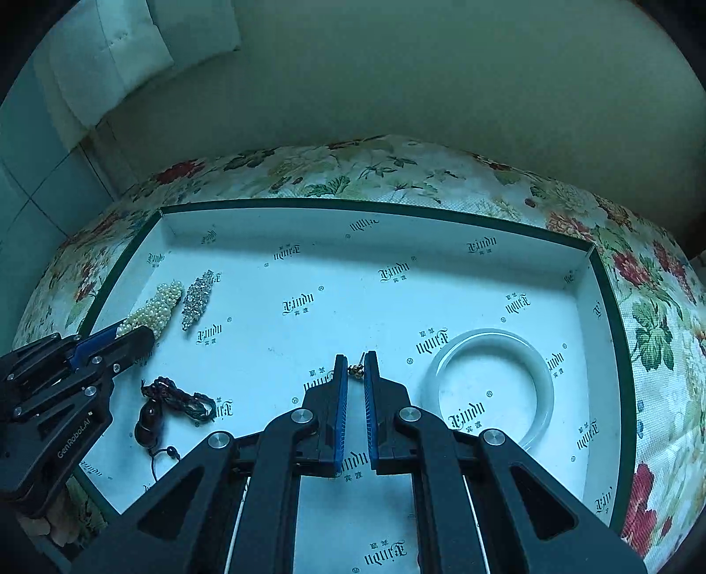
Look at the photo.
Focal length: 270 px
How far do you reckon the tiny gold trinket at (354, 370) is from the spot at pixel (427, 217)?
~3.6 inches
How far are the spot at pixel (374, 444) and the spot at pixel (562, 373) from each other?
~4.6 inches
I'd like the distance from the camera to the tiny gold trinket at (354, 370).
~5.1 inches
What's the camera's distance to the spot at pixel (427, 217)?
~5.7 inches
